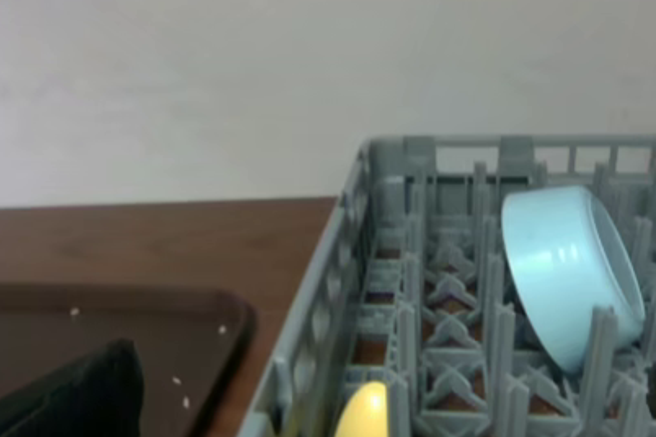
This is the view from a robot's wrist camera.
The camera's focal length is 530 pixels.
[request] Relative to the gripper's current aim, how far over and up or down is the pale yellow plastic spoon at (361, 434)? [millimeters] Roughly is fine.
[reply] Left by 16 mm, down by 159 mm
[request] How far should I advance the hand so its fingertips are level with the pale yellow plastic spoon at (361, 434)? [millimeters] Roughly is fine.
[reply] 124 mm
